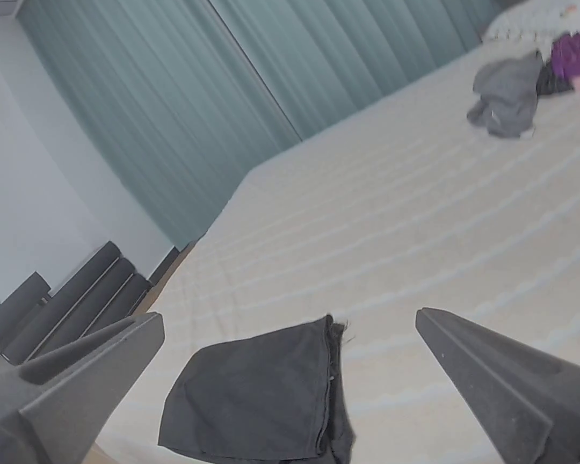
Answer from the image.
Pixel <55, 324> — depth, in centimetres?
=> 159.8 cm
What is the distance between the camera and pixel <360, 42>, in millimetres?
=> 1354 mm
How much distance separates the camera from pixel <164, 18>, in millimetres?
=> 1401 mm
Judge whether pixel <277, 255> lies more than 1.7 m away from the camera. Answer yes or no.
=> no
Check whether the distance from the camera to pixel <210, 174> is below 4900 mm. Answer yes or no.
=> yes
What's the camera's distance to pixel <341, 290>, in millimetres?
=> 483 mm
